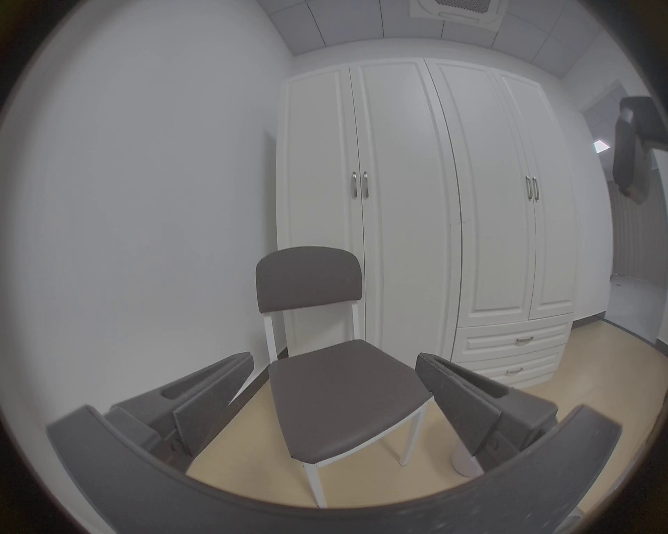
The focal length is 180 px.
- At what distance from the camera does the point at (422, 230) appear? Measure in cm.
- 65.4 cm
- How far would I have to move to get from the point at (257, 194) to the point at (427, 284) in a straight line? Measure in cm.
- 102.9 cm
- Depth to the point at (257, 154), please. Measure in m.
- 0.963 m
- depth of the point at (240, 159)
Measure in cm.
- 81.5 cm
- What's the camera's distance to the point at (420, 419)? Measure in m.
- 0.393 m
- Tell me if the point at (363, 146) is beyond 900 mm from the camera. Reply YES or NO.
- NO
